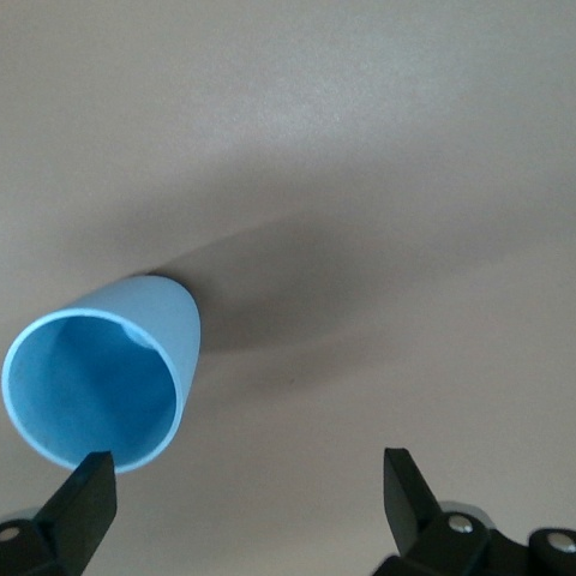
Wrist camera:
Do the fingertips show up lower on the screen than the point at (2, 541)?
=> No.
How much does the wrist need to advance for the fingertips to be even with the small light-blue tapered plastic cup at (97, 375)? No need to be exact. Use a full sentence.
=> The forward offset of the small light-blue tapered plastic cup at (97, 375) from the gripper's fingertips along the gripper's axis is 11 centimetres.
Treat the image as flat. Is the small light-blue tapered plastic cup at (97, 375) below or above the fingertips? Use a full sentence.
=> The small light-blue tapered plastic cup at (97, 375) appears above the fingertips in the image.
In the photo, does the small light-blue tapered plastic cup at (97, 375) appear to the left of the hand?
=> Yes.
